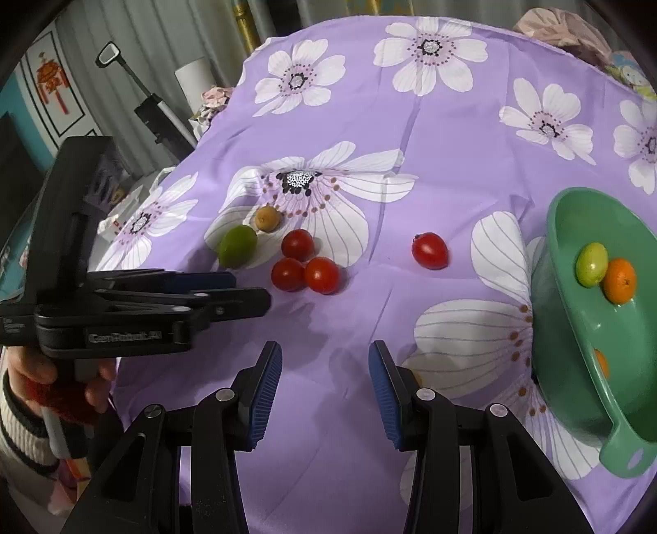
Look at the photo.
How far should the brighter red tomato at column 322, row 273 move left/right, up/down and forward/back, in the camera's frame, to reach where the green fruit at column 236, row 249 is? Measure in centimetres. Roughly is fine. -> 8 cm to the left; 2 cm up; 3 cm forward
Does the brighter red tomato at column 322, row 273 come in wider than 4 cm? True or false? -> False
